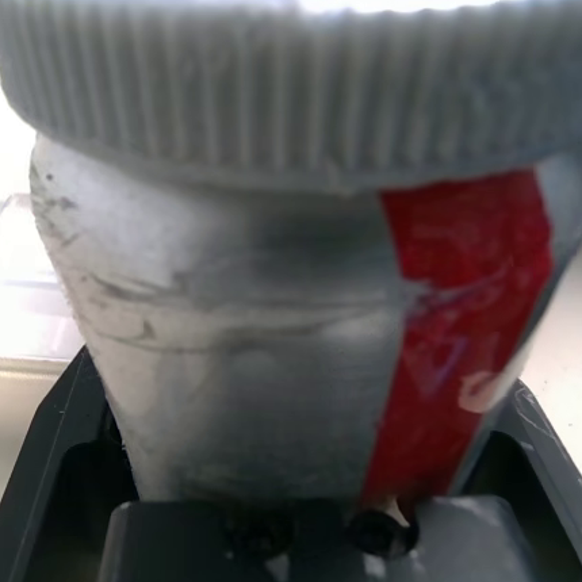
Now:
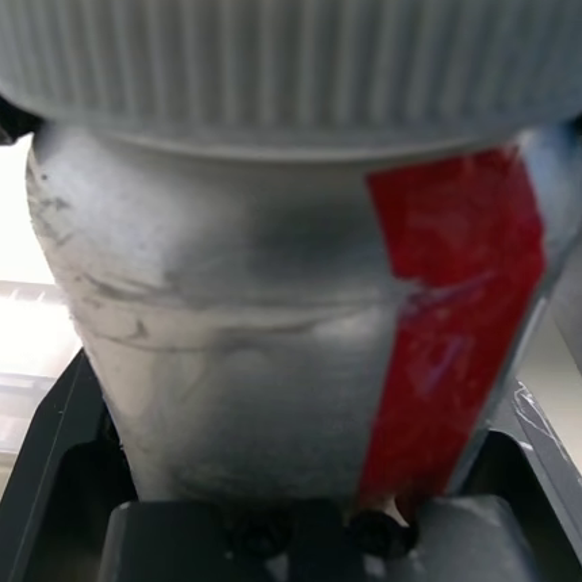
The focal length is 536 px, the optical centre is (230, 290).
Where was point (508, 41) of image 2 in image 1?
moved
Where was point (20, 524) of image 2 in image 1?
on the gripper
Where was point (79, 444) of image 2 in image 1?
on the gripper
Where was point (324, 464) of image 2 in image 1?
on the gripper
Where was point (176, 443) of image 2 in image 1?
on the gripper
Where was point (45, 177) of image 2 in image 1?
on the gripper
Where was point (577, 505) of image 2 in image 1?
on the gripper
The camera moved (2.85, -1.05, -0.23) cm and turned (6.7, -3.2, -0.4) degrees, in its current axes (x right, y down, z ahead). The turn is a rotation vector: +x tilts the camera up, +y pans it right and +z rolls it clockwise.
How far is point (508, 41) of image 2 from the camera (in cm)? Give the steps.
In image 1: it moved, so can't triangulate
Estimated depth ≈ 4.1 cm
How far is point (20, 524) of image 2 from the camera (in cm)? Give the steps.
In image 1: it moves with the camera, so can't triangulate
Estimated depth ≈ 7.0 cm
